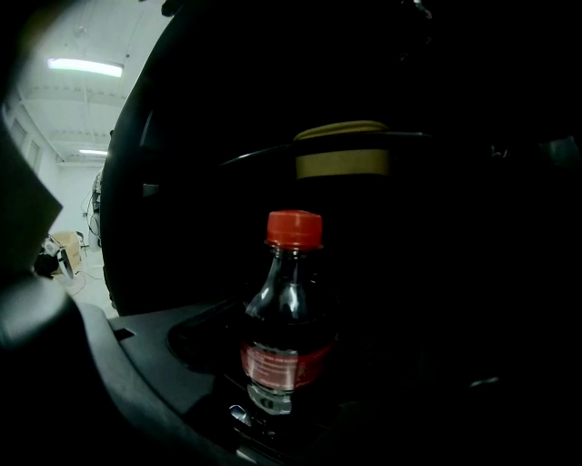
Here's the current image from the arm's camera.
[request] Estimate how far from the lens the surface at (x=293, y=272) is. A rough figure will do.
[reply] 8 cm
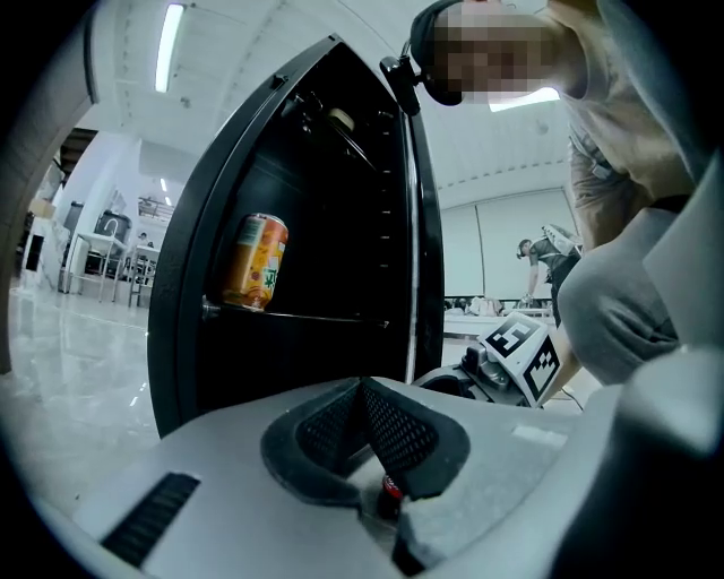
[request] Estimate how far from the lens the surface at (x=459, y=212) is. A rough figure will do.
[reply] 338 cm
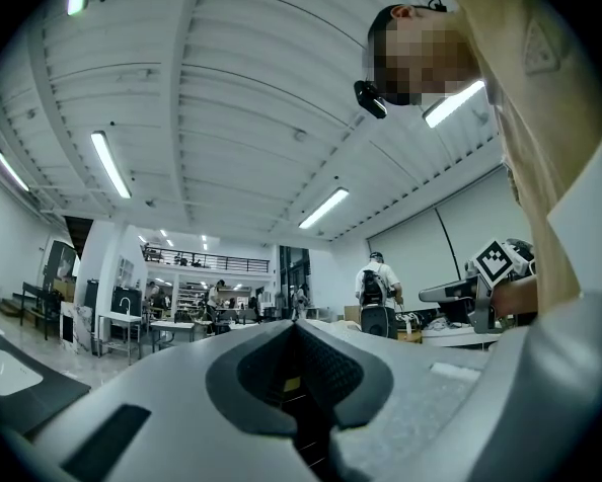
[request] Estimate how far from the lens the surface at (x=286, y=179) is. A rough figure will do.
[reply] 258 cm
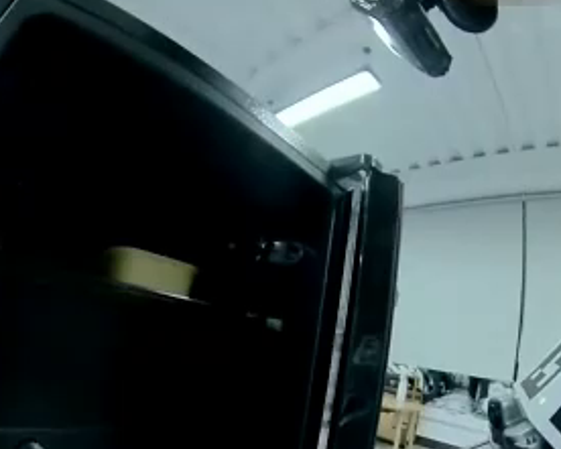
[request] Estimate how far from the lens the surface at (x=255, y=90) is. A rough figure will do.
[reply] 310 cm
